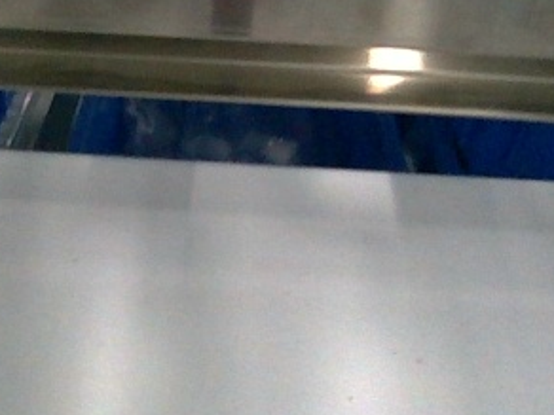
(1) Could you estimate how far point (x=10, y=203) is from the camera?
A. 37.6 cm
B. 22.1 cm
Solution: A
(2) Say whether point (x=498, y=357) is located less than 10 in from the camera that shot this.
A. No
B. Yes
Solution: A
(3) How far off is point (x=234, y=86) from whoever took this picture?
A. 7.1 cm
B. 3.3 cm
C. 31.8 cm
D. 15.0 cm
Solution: C
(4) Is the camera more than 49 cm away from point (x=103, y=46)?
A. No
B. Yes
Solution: A
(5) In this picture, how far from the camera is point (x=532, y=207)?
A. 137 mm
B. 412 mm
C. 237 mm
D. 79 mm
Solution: B
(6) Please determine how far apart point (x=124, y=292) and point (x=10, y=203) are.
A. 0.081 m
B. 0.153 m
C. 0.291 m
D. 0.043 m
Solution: A
